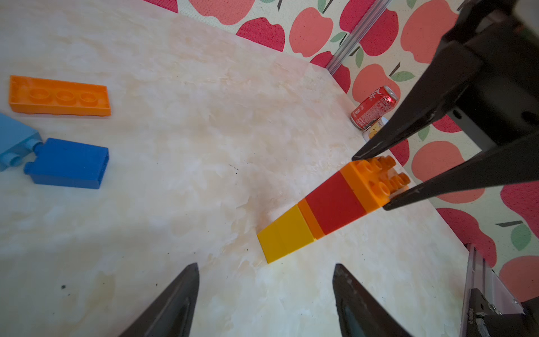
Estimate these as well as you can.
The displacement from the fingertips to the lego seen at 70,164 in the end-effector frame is 0.155m left, 0.021m up and 0.071m forward.
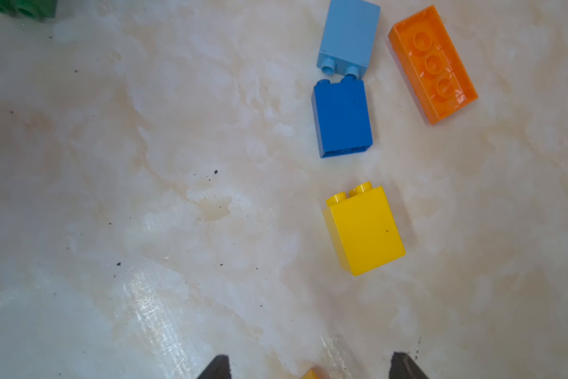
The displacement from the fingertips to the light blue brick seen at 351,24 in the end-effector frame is 0.026m right, 0.118m up and 0.137m forward.
